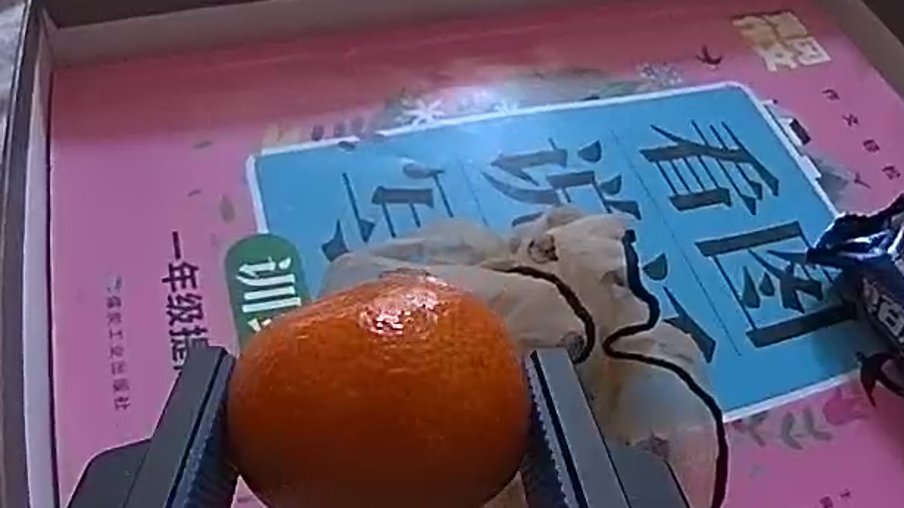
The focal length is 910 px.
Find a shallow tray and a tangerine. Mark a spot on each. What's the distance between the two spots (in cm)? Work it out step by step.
Shallow tray: at (27, 187), depth ≈ 22.5 cm
Tangerine: at (379, 404), depth ≈ 9.9 cm
Gap across the image ≈ 9.5 cm
Depth gap = 22.5 − 9.9 = 12.6 cm
Straight-line distance = √(gap across the image² + depth gap²) = √(9.5² + 12.6²) = 15.8 cm
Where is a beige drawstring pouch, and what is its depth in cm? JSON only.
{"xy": [548, 268], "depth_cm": 17.7}
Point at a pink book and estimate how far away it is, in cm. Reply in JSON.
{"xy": [167, 187], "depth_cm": 25.0}
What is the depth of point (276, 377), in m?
0.102
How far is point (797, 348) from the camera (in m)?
0.218
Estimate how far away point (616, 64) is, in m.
0.299
